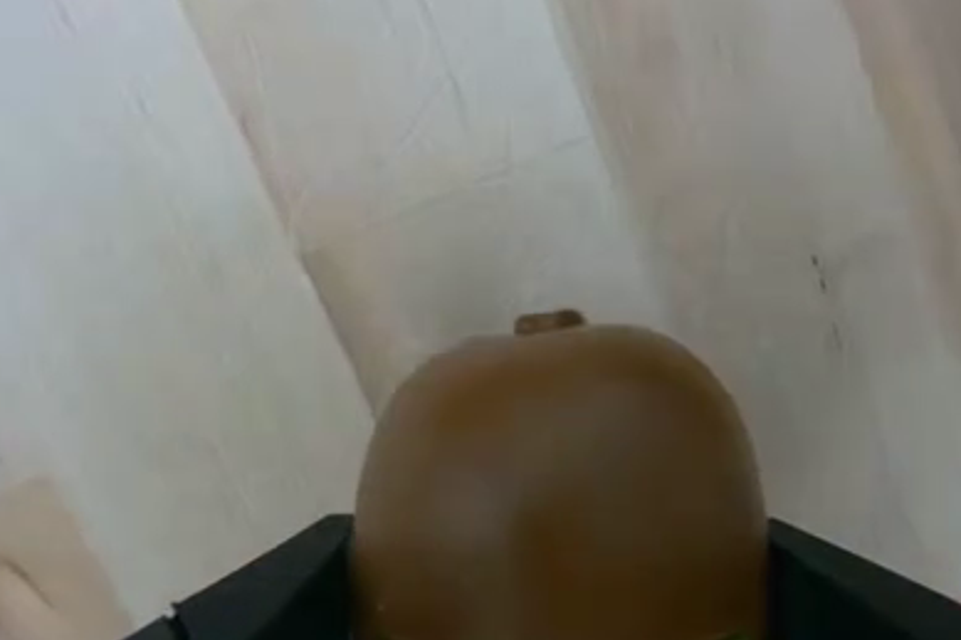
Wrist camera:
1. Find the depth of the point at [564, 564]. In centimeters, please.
9.0
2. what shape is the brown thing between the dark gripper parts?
rounded, like a dome
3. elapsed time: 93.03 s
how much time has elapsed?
93.03 s
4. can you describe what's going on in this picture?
a smooth brown object with a small stub on top sits at the bottom of the view, with dark gripper parts on either side of it. behind it is a pale, wood-look surface with plank lines and a few dark marks.
